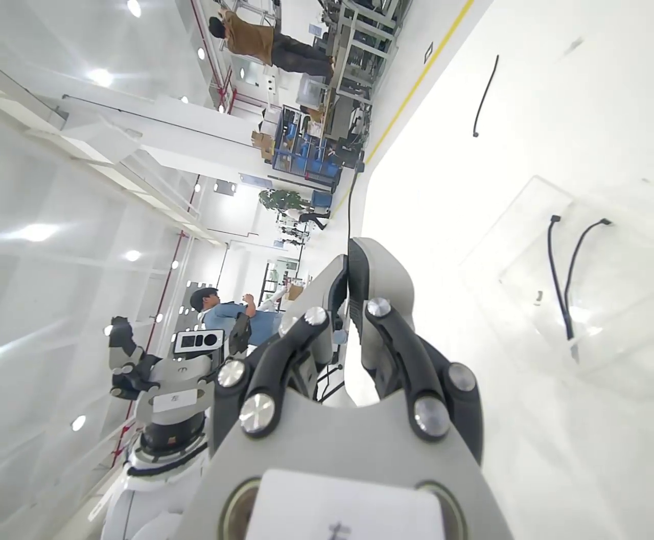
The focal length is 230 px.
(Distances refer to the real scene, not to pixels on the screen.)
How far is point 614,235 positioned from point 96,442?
701.3 centimetres

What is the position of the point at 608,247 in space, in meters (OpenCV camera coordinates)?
(0.158, -0.003, 0.138)

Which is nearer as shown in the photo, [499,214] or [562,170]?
[562,170]

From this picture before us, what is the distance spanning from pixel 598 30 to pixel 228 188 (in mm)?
6909

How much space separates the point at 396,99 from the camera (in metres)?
2.654

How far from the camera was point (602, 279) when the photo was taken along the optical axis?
0.451 ft

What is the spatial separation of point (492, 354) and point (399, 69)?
3.479 m

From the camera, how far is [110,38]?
11.301 ft

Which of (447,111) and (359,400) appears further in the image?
(359,400)

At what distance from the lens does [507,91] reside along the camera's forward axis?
240 mm

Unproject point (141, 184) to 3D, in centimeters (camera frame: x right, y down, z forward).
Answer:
(-378.6, -125.9, 420.8)

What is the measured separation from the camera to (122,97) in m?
3.656

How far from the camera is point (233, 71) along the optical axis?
5653mm

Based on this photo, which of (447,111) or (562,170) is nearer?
(562,170)

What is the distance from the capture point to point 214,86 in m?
5.555

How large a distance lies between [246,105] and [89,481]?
8.325m

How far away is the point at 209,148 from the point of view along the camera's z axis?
13.990 feet

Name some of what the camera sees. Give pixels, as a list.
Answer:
- clear tray (520,246)
- loose tie (485,96)
